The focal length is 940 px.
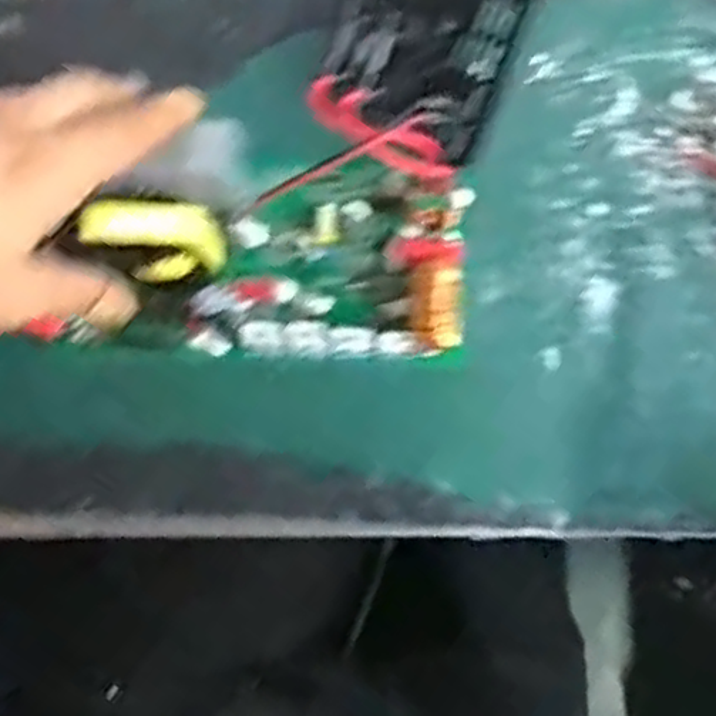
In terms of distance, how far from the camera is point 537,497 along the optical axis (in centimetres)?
40.7

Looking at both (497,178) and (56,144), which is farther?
(497,178)

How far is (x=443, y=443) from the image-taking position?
414 mm

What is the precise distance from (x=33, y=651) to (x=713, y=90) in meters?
0.470

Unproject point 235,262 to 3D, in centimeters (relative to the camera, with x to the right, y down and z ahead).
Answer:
(-5.6, -4.4, 43.1)

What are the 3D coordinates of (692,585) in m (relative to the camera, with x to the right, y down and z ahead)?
(0.400, 0.271, 1.118)

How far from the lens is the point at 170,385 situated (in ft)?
1.404

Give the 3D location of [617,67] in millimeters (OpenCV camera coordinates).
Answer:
(125, -140, 436)

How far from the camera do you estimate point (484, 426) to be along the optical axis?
1.359 ft

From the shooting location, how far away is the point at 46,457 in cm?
43.2

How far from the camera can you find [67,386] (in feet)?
1.414

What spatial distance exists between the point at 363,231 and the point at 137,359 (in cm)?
11.7

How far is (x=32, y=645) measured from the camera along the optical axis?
0.548 m

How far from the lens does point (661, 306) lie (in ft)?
1.357

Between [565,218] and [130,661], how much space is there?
353 millimetres

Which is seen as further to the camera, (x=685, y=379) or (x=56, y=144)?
(x=685, y=379)

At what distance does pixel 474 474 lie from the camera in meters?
0.412

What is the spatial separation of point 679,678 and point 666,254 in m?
0.856

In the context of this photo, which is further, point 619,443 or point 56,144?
point 619,443

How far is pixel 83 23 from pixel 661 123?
0.954 feet

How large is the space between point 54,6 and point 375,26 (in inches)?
7.20
